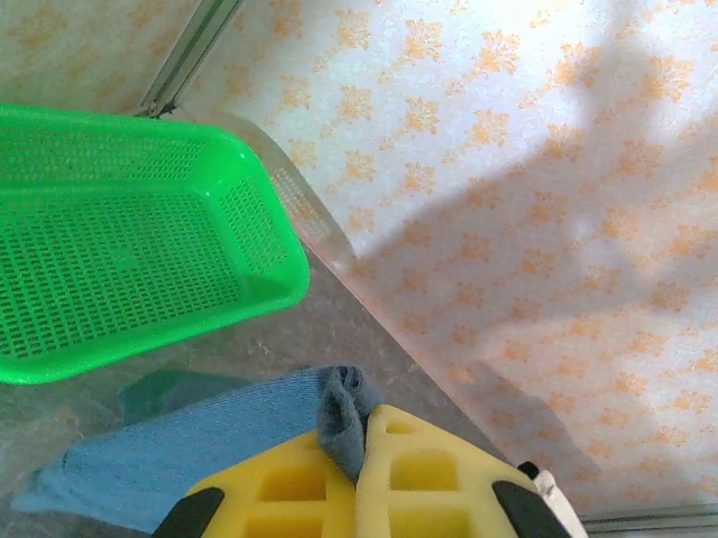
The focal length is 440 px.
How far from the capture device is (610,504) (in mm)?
925

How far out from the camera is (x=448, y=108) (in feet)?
1.94

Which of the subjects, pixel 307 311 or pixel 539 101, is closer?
pixel 539 101

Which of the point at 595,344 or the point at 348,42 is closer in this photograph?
the point at 348,42

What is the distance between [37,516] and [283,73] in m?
0.58

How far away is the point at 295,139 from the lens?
690 mm

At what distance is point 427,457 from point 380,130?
0.61m

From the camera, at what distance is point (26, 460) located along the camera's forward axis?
38.3 centimetres

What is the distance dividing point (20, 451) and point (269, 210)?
0.37m

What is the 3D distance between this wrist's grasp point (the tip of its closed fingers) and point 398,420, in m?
0.01

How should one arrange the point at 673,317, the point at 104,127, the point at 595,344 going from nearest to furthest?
the point at 104,127 → the point at 673,317 → the point at 595,344

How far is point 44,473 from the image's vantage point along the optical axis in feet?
1.24

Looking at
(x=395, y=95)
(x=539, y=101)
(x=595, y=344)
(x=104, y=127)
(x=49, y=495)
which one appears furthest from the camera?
(x=595, y=344)

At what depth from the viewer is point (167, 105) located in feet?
2.32

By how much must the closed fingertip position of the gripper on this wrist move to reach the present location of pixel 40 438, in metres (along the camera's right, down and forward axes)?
(-0.285, 0.119, 0.303)

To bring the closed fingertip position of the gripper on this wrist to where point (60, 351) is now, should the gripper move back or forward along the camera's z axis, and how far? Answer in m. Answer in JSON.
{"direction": "forward", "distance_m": 0.337}

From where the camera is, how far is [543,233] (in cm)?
64.4

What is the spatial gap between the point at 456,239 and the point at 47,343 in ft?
1.79

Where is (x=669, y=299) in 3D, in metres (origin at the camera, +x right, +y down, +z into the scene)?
(0.460, 0.043, 0.637)

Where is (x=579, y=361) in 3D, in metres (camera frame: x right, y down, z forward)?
(0.387, 0.156, 0.750)

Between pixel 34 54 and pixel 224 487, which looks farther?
pixel 34 54

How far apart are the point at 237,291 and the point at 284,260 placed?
0.08 metres

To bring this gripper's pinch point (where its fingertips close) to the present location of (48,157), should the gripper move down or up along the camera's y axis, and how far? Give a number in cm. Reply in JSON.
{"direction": "up", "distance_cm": 15.3}

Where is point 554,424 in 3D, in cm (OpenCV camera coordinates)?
(39.0, 29.9, 84.9)

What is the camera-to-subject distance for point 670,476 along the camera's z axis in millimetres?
829

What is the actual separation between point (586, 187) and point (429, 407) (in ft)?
1.49

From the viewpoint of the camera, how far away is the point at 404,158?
0.65 metres
